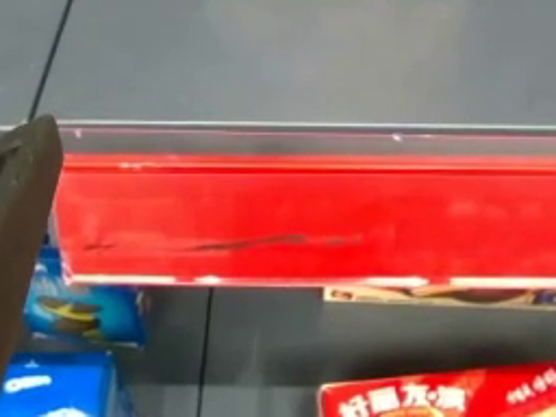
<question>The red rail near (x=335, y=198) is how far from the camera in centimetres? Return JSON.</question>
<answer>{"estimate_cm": 19.3}</answer>
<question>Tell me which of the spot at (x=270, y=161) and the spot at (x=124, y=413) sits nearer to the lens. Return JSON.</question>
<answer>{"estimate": "spot at (x=270, y=161)"}</answer>
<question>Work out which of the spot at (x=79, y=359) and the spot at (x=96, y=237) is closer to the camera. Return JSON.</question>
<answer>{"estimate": "spot at (x=96, y=237)"}</answer>
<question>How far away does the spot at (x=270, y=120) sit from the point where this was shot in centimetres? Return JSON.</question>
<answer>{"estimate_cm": 19.6}</answer>
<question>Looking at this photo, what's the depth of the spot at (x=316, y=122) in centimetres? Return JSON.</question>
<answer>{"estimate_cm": 19.5}</answer>
